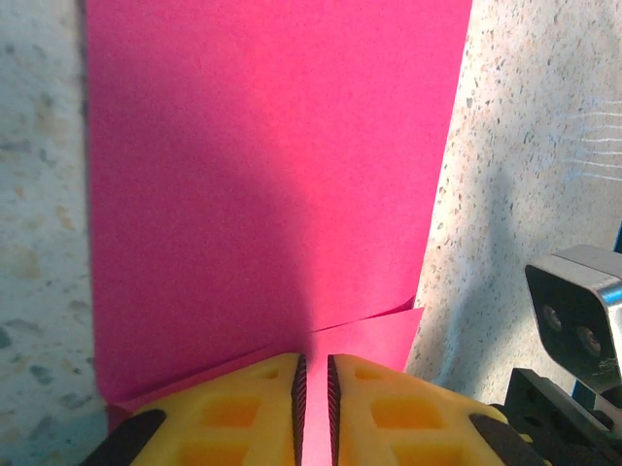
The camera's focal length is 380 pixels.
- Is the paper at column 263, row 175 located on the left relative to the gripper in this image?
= Yep.
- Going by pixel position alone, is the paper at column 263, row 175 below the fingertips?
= Nope.
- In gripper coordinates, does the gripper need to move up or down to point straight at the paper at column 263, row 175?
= up
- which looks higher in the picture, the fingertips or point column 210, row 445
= The fingertips.
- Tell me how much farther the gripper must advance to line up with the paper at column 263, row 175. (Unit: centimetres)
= 0.5
